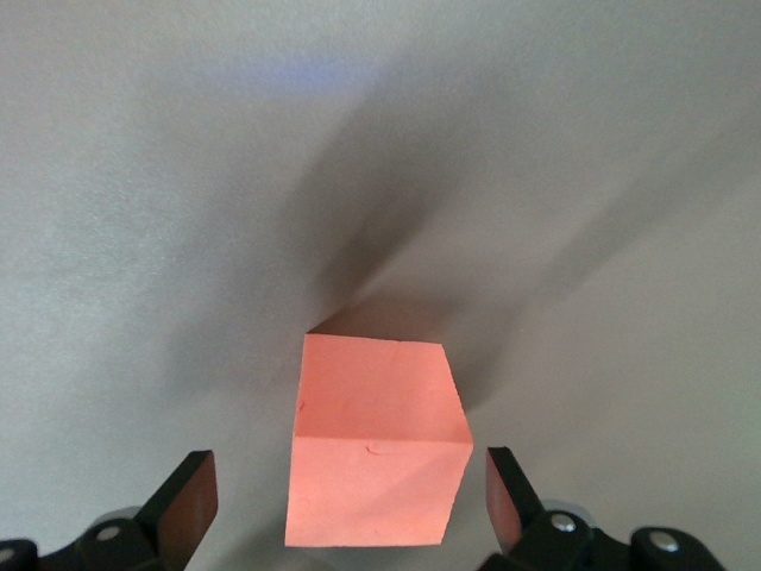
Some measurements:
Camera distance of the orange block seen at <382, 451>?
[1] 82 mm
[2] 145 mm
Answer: 2
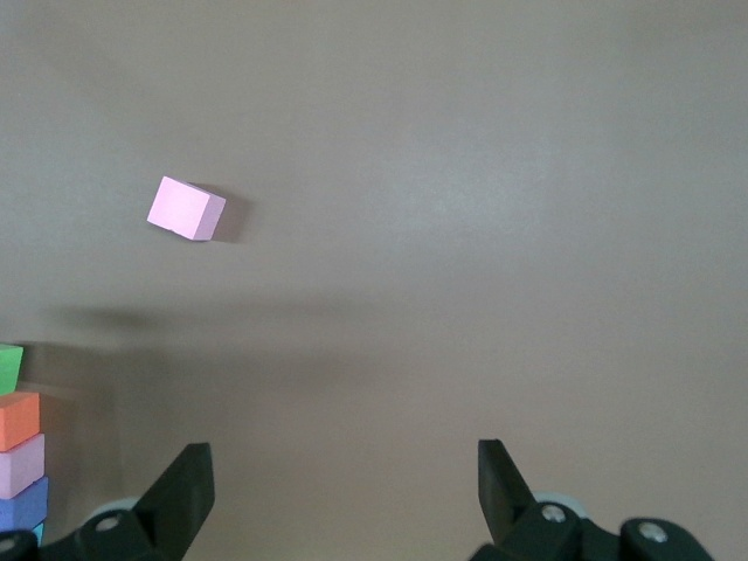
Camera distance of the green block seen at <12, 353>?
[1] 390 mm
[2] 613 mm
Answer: 2
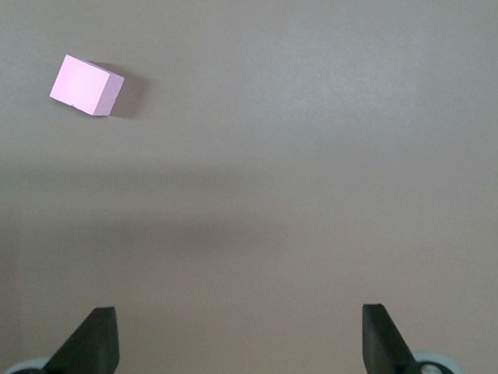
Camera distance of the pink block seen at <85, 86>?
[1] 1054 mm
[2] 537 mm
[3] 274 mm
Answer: 2
